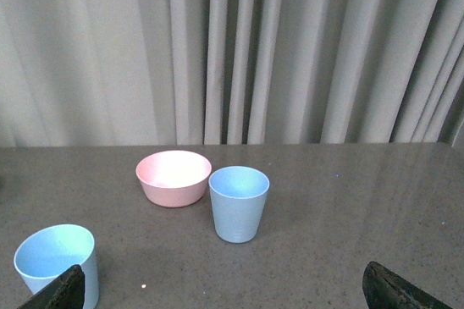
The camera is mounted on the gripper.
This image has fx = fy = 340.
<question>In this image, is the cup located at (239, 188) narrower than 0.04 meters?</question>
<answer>No</answer>
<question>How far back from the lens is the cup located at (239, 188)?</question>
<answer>0.465 meters</answer>
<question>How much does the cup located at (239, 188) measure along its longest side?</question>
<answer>0.102 meters</answer>
